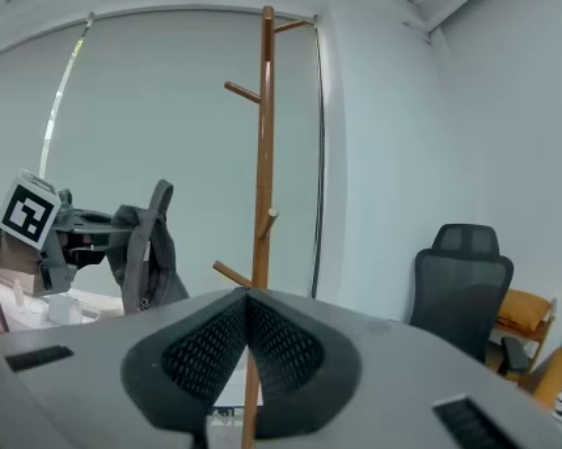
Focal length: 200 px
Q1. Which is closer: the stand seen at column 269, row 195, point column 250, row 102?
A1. stand seen at column 269, row 195

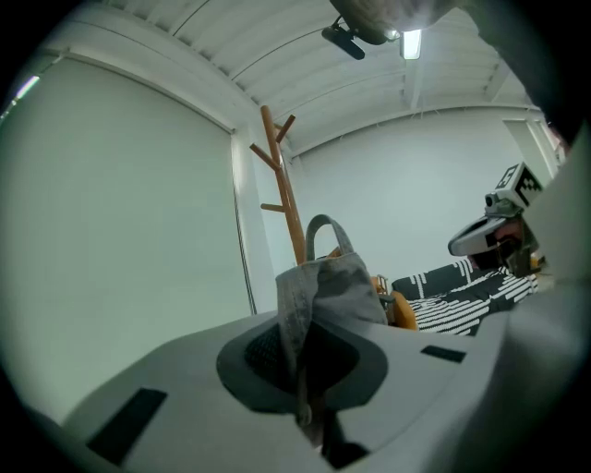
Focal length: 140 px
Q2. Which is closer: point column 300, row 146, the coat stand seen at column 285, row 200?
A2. coat stand seen at column 285, row 200

